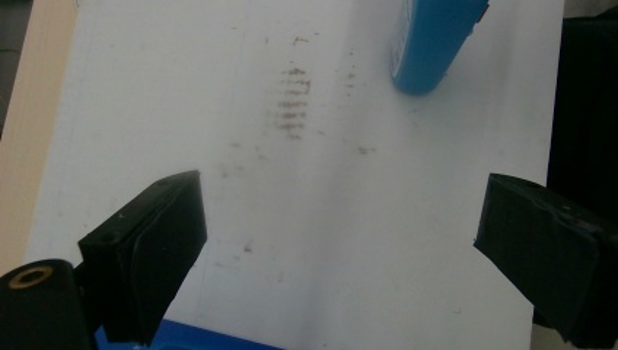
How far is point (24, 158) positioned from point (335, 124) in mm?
358

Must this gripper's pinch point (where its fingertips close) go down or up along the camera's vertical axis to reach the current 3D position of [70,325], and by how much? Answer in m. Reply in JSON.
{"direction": "down", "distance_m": 0.017}

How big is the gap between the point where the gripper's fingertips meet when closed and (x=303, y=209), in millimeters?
192

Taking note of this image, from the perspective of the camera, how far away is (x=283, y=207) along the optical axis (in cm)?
30.6

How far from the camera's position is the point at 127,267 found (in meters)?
0.062

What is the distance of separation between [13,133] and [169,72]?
0.208 metres

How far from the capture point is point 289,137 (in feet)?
1.023

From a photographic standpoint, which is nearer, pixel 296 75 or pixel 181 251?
pixel 181 251

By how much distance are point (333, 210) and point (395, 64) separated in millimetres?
142

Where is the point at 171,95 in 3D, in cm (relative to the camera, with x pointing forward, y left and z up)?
(33.4, 14.6, 8.4)

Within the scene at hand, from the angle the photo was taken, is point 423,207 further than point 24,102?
No

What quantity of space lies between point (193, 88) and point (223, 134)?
6.2 cm

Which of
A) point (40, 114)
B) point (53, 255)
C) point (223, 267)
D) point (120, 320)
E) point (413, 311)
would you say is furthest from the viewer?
point (40, 114)

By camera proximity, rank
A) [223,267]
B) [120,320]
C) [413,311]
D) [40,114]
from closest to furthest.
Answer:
[120,320] < [413,311] < [223,267] < [40,114]

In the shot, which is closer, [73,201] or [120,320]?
[120,320]

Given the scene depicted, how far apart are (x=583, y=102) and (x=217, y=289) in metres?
0.483

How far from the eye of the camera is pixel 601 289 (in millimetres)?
59

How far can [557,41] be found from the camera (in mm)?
289

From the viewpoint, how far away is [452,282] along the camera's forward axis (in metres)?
0.279

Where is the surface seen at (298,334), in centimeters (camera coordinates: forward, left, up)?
(29.2, 1.0, -14.7)

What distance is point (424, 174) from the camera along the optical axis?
0.292m

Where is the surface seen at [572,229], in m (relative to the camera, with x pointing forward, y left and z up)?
(0.062, -0.052, -0.011)

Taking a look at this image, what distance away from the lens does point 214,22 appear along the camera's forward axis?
1.101 ft

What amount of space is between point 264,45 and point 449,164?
8.53 inches

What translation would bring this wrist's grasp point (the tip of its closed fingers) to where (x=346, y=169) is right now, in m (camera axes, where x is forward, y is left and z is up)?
(0.188, -0.025, 0.013)

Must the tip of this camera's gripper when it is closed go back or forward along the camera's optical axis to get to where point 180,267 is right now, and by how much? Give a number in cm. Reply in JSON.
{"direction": "back", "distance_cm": 3.1}

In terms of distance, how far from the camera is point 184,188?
8.5 cm
